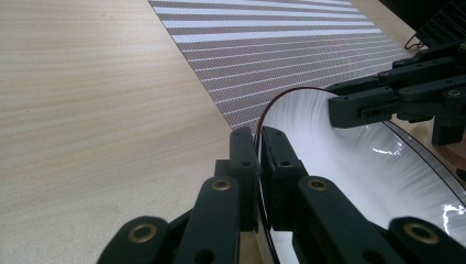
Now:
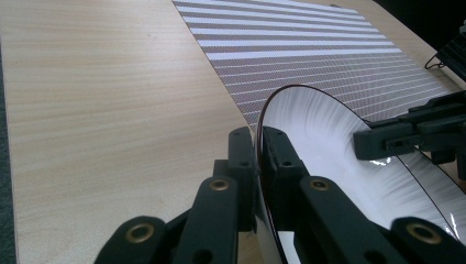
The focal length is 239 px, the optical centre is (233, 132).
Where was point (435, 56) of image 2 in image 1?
[415, 36]
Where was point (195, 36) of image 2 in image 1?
[159, 16]
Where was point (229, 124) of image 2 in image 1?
[199, 115]
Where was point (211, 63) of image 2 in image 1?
[178, 46]
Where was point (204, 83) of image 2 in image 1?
[171, 68]
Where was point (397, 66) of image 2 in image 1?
[378, 47]
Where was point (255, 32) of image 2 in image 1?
[229, 11]
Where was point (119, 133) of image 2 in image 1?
[64, 132]
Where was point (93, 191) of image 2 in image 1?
[28, 206]
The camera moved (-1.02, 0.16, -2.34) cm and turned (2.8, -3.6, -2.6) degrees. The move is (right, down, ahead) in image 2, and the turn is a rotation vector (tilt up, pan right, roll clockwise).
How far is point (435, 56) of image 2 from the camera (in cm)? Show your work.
Match in image 1: (415, 36)
Lens distortion: small
Without the rotation = (415, 36) rotated by (-2.8, 3.6, 2.6) degrees = (440, 54)
Parallax in x = 440 - 435 = 5 px, too small to triangulate
Estimated depth ≈ 46.3 cm
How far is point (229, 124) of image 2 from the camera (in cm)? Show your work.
Match in image 1: (199, 115)
Lens distortion: small
Without the rotation = (199, 115) rotated by (-2.8, 3.6, 2.6) degrees = (215, 126)
Parallax in x = 215 - 229 = -14 px
Pixels from centre = 215 - 233 = -18 px
Depth = (focal length × move right - pixels from centre × move ahead) / parallax = (239 × (-1.02) - (-18) × (-2.34)) / (-14) = (-243.78 - 42.12) / (-14) = -285.9 / (-14) = 20.4 cm
